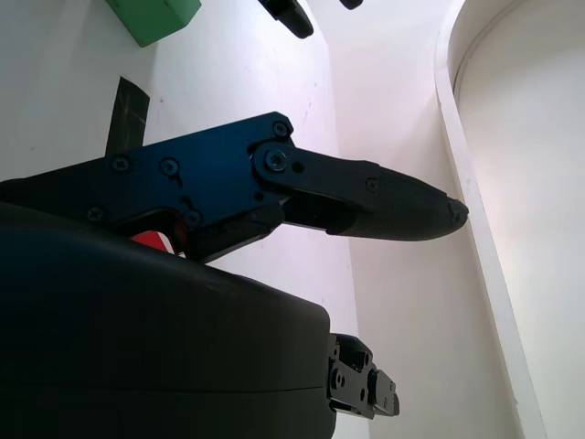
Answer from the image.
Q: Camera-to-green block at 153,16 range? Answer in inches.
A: 10.5 inches.
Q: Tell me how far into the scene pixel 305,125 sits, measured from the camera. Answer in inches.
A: 25.8 inches.
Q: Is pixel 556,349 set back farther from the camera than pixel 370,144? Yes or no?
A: No.
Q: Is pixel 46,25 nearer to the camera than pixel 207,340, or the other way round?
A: Pixel 207,340.
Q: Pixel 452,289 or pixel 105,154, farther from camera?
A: Pixel 452,289.
